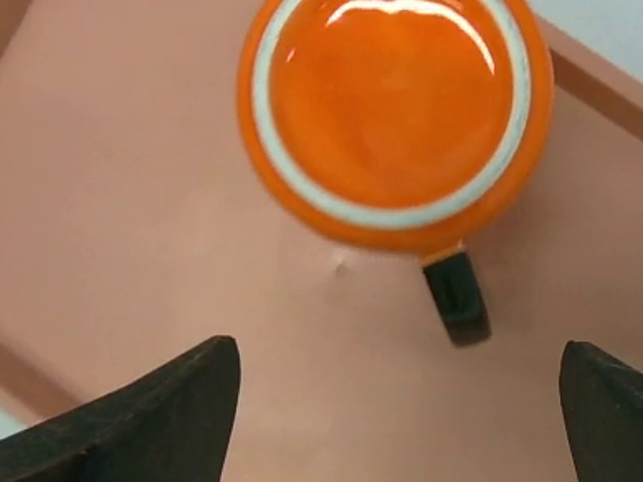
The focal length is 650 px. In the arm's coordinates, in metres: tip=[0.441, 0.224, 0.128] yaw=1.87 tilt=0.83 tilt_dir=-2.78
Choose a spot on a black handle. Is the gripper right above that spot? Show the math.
Black handle: at (450, 274)
Going straight down, the gripper lands at: (421, 308)
Offset right in the image ≈ 0.011 m
Offset up in the image ≈ 0.016 m
Image right, in the arm's axes = (cos(yaw), sin(yaw)) = (cos(1.87), sin(1.87)) = (-0.295, 0.956)
Image up, in the arm's axes = (-sin(yaw), cos(yaw)) = (-0.956, -0.295)
Move = offset right · image right + offset up · image up = 0.011 · (-0.295, 0.956) + 0.016 · (-0.956, -0.295) = (-0.019, 0.006) m
New position = tip + move = (0.441, 0.224) + (-0.019, 0.006) = (0.422, 0.230) m
Distance to move = √((-0.019)² + 0.006²) = 0.01992 m
Lined up (within 0.02 m)? 0.01992 < 0.02, so yes
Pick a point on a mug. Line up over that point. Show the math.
Mug: at (399, 80)
Going straight down, the gripper lands at: (421, 308)
Offset right in the image ≈ -0.002 m
Offset up in the image ≈ 0.067 m
Image right, in the arm's axes = (cos(yaw), sin(yaw)) = (cos(1.87), sin(1.87)) = (-0.295, 0.956)
Image up, in the arm's axes = (-sin(yaw), cos(yaw)) = (-0.956, -0.295)
Move = offset right · image right + offset up · image up = -0.002 · (-0.295, 0.956) + 0.067 · (-0.956, -0.295) = (-0.063, -0.022) m
New position = tip + move = (0.441, 0.224) + (-0.063, -0.022) = (0.378, 0.202) m
Distance to move = √((-0.063)² + (-0.022)²) = 0.067 m
Lined up to begin with (within 0.02 m)? 0.067 ≥ 0.02, so no
